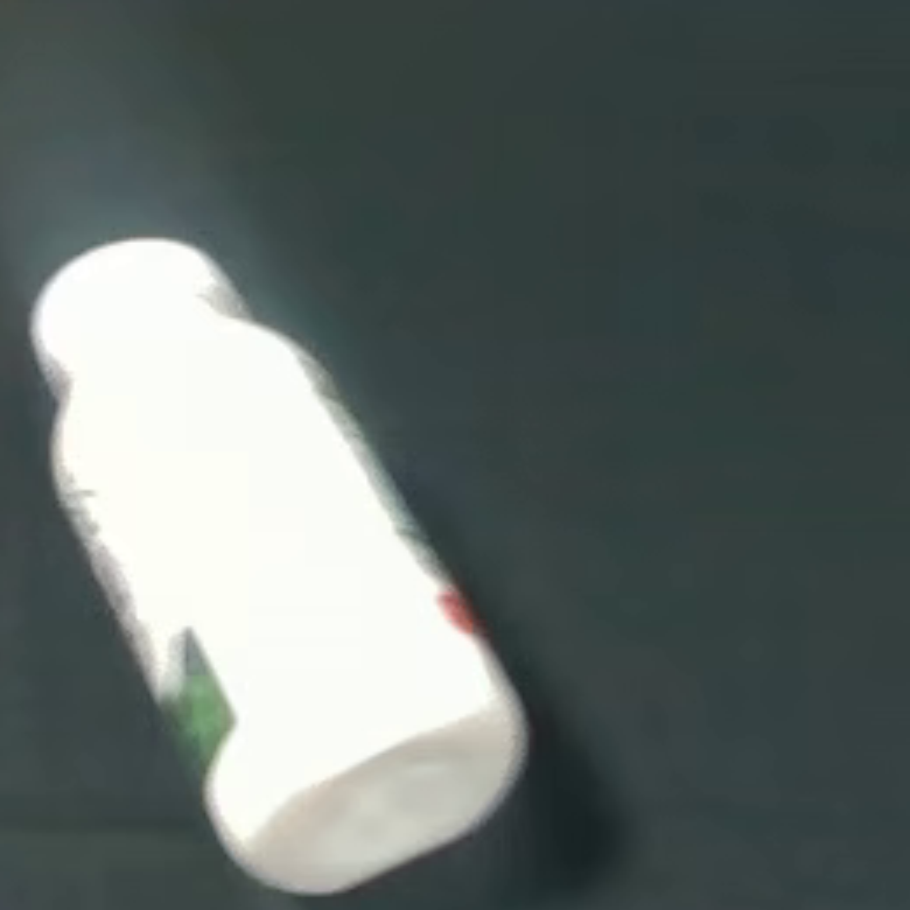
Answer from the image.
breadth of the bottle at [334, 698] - 0.06 m.
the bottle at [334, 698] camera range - 0.37 m.
